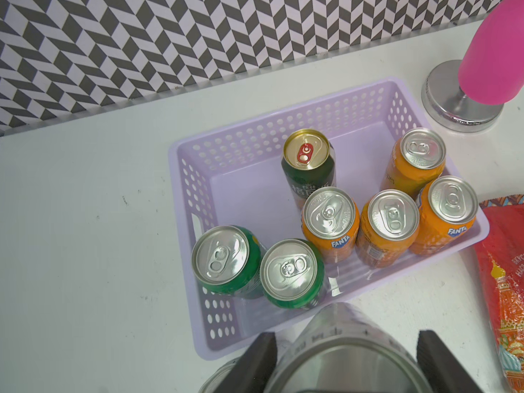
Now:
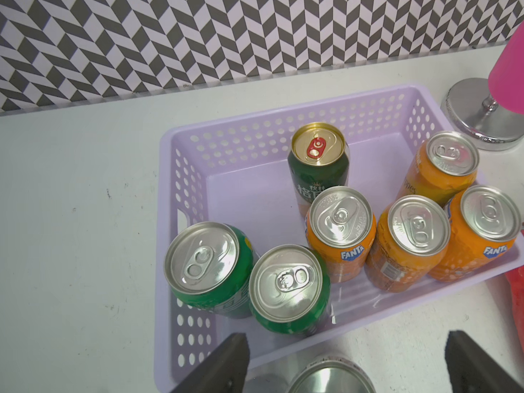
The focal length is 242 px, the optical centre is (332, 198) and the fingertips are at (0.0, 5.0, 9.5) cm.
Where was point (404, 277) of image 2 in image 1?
[384, 257]
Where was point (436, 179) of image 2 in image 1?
[409, 172]
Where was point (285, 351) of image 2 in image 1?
[293, 321]
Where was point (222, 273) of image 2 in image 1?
[237, 266]
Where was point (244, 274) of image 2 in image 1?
[255, 265]
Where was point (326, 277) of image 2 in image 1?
[320, 263]
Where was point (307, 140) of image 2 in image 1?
[296, 146]
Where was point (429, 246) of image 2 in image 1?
[401, 232]
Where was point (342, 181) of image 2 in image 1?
[330, 179]
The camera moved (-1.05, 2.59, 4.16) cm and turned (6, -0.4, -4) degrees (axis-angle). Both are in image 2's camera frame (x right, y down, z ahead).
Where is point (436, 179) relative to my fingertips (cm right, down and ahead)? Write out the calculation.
Match in image 1: (409, 172)
Lens distortion: small
Without the rotation = (409, 172) rotated by (-6, 0.4, 4) degrees = (411, 203)
Parallax in x = 411 - 436 = -25 px
Pixels from centre = 411 - 332 = 79 px
Depth = (focal length * move right - pixels from centre * move ahead) / parallax = (242 * (-1.05) - 79 * 4.16) / (-25) = (-254.1 - 328.64) / (-25) = -582.74 / (-25) = 23.3 cm
Right of the camera = (x - centre x) * depth / focal length = (436 - 332) * 23.3 / 242 = 10.0 cm
Down from the camera = (y - centre y) * depth / focal length = (179 - 198) * 23.3 / 242 = -1.8 cm
Offset = (right, down, depth) - fingertips = (10.0, -1.8, 23.3) - (0.0, 5.0, 9.5) = (10.0, -6.8, 13.8) cm
Between the fingers? no
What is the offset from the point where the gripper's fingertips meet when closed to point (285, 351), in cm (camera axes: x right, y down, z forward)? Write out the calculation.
Match in image 1: (293, 321)
Lens distortion: small
Without the rotation = (293, 321) rotated by (-6, 0.4, 4) degrees = (282, 351)
Parallax in x = 282 - 285 = -3 px, too small to triangulate
Depth ~ 19.6 cm
Right of the camera ~ -3.9 cm
Down from the camera ~ 11.6 cm
Offset = (right, down, depth) - fingertips = (-3.9, 11.6, 19.6) - (0.0, 5.0, 9.5) = (-3.9, 6.6, 10.1) cm
Between the fingers? no
